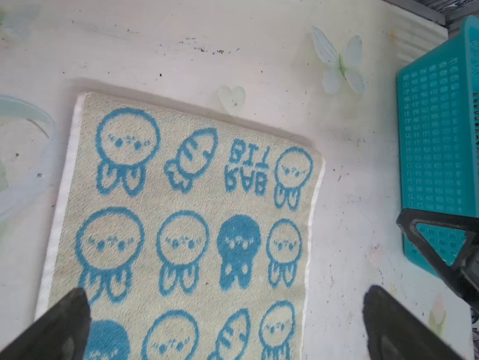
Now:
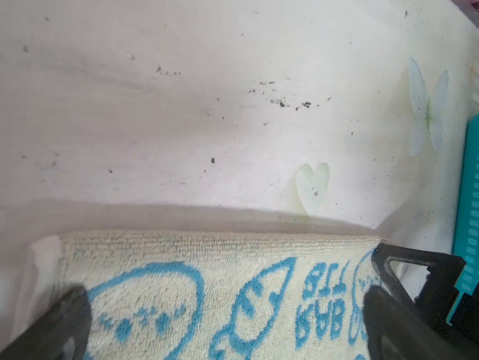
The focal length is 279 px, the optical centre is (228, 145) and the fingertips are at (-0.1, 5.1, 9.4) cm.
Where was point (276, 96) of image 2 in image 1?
[197, 45]
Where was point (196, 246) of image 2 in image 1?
[153, 108]
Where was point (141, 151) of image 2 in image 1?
[122, 65]
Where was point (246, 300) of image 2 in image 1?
[187, 149]
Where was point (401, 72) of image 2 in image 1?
[303, 35]
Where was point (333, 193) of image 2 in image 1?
[250, 106]
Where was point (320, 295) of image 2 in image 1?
[244, 164]
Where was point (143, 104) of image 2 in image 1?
[121, 45]
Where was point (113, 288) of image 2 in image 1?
[113, 120]
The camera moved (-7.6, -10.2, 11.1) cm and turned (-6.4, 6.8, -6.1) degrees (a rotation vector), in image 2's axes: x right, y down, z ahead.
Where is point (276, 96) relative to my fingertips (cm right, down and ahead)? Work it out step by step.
Match in image 1: (197, 45)
Lens distortion: small
Without the rotation = (197, 45) rotated by (6.4, -6.8, 6.1) degrees = (174, 1)
Disparity in x = 174 - 276 = -102 px
Pixels from centre = 174 - 228 = -54 px
Depth = (focal length · move right - pixels from centre · move ahead) / disparity = (279 · (-7.6) - (-54) · 11.1) / (-102) = (-2120.4 - (-599.4)) / (-102) = -1521 / (-102) = 14.9 cm
Right of the camera ≈ 2.6 cm
Down from the camera ≈ -2.4 cm
From the fingertips = (right, down, depth) - fingertips = (2.6, -2.4, 14.9) - (-0.1, 5.1, 9.4) = (2.7, -7.5, 5.5) cm
Would closing now pinch that exact spot? no
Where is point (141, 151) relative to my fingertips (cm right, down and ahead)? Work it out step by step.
Match in image 1: (122, 65)
Lens distortion: small, but non-square pixels can throw off triangulation
Depth by eye ≈ 10.7 cm
Right of the camera = (x - centre x) · depth / focal length = (141 - 228) · 10.7 / 279 = -3.3 cm
Down from the camera = (y - centre y) · depth / focal length = (151 - 145) · 10.7 / 279 = 0.2 cm
From the fingertips = (right, down, depth) - fingertips = (-3.3, 0.2, 10.7) - (-0.1, 5.1, 9.4) = (-3.2, -4.9, 1.3) cm
Would closing now pinch that exact spot? no
